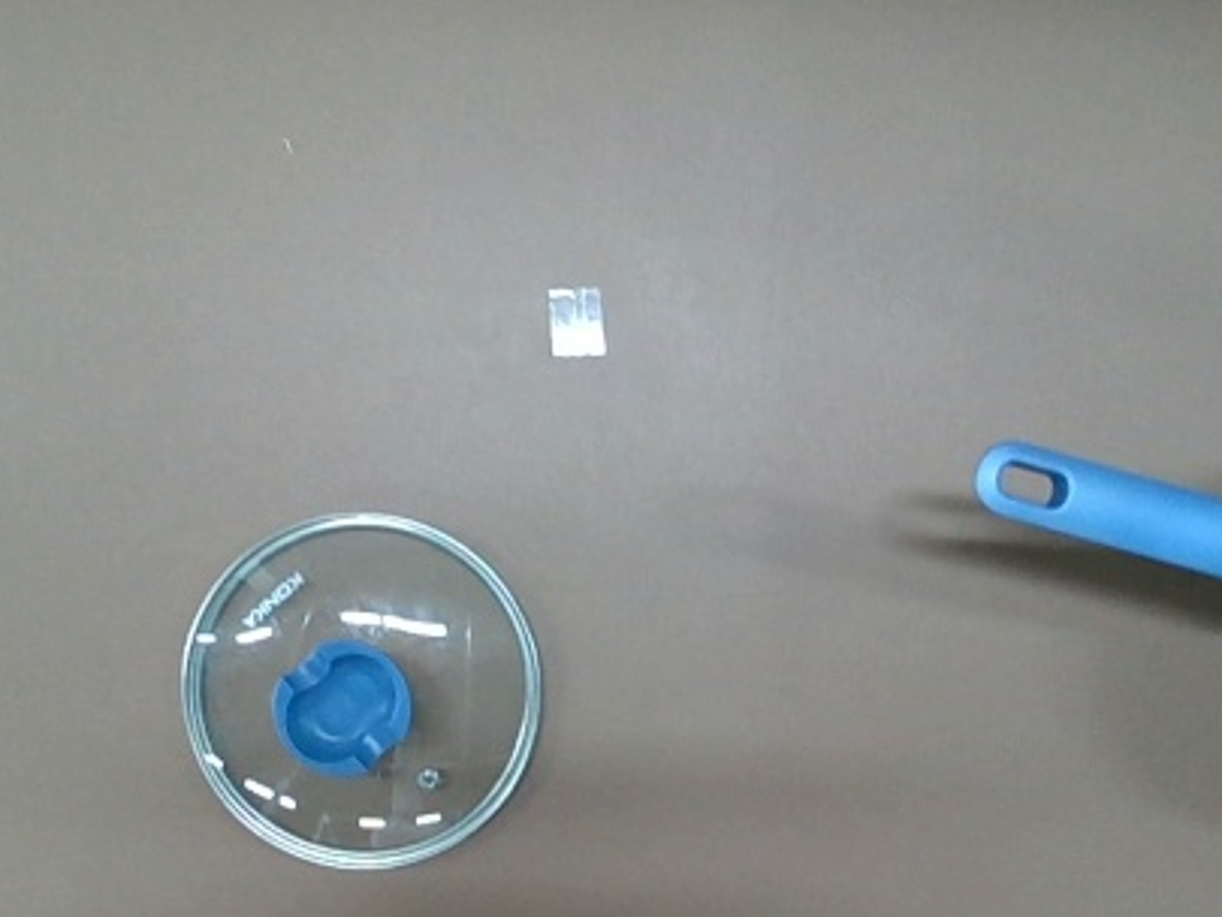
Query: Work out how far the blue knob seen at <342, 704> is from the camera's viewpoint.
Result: 52.1cm.
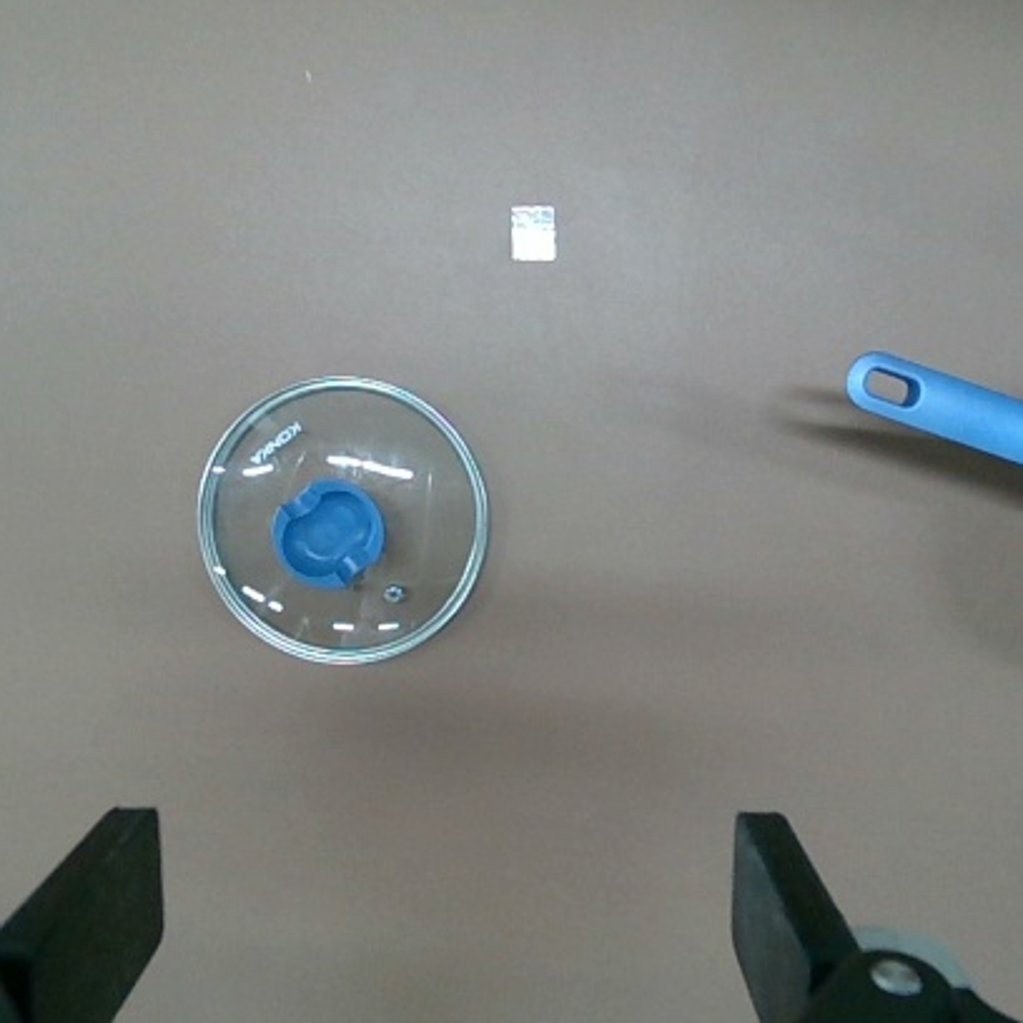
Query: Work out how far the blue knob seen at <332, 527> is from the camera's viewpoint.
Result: 53.7cm.
